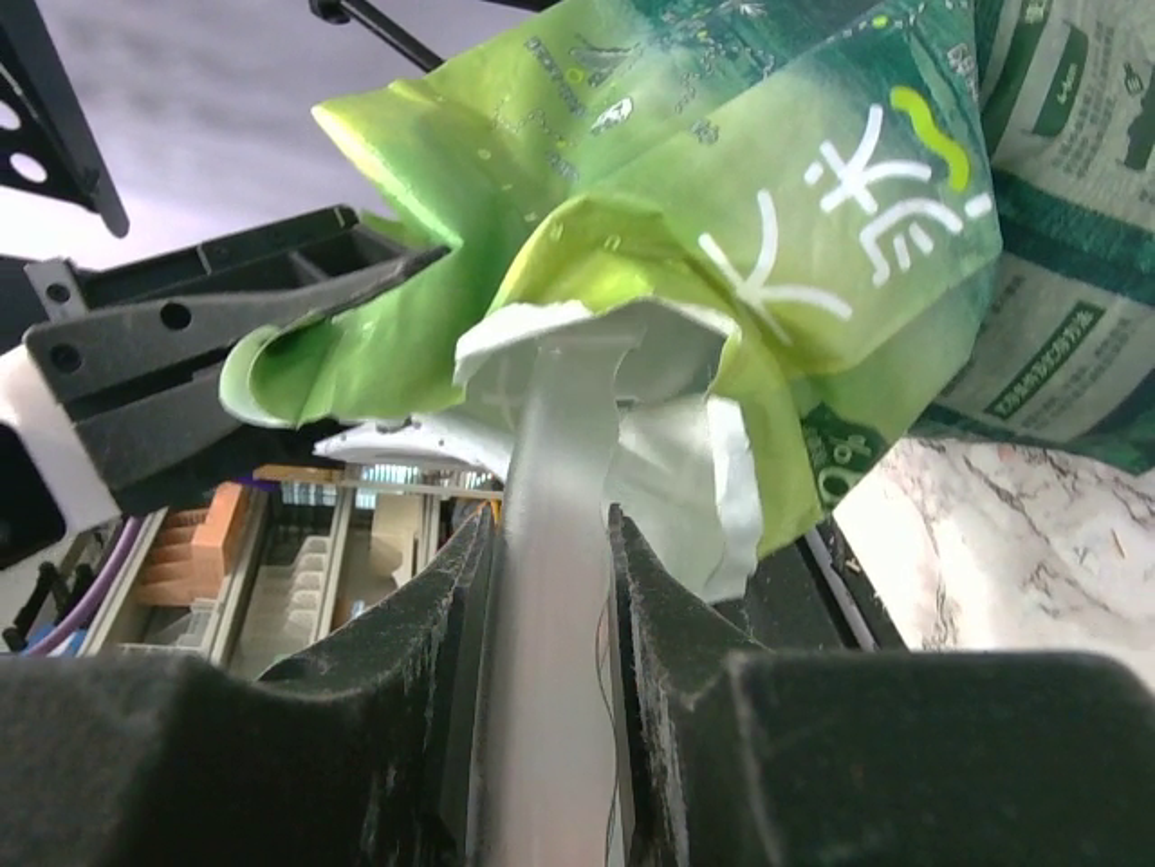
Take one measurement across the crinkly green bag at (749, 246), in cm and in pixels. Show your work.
Real size ≈ 17.1 cm
Edge pixels: (336, 140), (986, 307)
Size in the image = √((986 - 336)² + (307 - 140)²) = 671 px
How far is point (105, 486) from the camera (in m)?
0.214
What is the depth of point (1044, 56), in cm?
14.3
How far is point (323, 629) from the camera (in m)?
2.316
